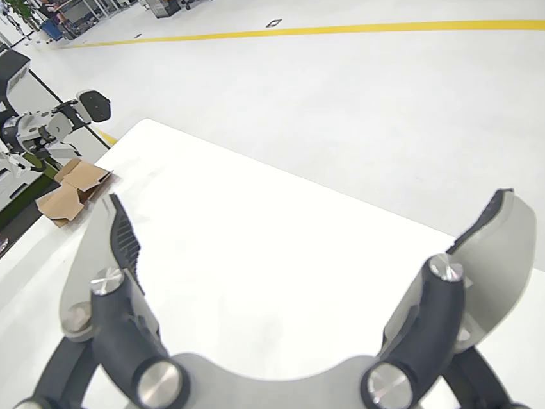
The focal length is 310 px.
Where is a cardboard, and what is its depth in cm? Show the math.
Location: (81, 180)
Endpoints: (49, 218), (92, 164)
Apparent span = √((92 - 49)² + (218 - 164)²) = 69 px
Actual span ≈ 13.5 cm
Distance = focal length × actual span / apparent span = 310 × 13.5 / 69 = 60.7 cm
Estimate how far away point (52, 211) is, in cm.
58.0
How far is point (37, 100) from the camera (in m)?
1.362
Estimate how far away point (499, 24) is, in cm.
155.2
